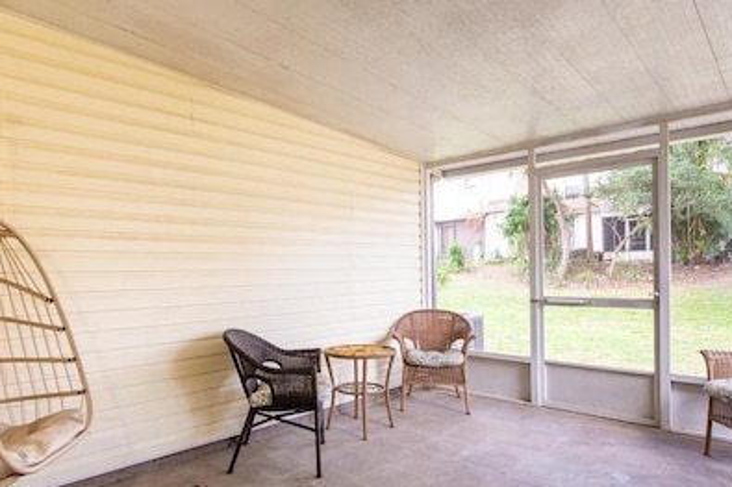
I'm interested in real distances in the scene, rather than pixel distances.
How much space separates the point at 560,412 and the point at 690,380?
3.25 feet

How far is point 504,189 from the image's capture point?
4839mm

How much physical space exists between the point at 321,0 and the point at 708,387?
10.9 feet

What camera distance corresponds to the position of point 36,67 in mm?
2480

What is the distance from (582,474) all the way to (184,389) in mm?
2572

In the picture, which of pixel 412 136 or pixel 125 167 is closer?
pixel 125 167

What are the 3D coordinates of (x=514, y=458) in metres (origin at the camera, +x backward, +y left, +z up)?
(-3.14, -0.97, -1.45)

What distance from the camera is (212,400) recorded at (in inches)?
123

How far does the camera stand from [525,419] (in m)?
3.98

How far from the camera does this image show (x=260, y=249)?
11.7 feet

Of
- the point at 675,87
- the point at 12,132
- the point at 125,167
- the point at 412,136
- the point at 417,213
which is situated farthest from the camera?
the point at 417,213

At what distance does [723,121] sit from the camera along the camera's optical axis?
152 inches

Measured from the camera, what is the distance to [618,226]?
416 cm

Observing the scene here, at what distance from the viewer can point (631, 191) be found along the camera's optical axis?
13.5 ft

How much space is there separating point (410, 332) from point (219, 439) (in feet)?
7.15

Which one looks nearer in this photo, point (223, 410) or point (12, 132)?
point (12, 132)

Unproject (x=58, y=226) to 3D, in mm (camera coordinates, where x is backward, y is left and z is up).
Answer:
(-2502, 1728, 87)

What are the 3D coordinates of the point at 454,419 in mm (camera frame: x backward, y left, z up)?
(-3951, -732, -1501)

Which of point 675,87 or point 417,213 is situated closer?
point 675,87

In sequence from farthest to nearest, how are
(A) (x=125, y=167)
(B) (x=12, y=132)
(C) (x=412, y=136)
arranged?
1. (C) (x=412, y=136)
2. (A) (x=125, y=167)
3. (B) (x=12, y=132)

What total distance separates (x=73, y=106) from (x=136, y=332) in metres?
1.37

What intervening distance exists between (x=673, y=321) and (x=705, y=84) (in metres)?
1.72

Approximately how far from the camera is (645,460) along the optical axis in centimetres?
314
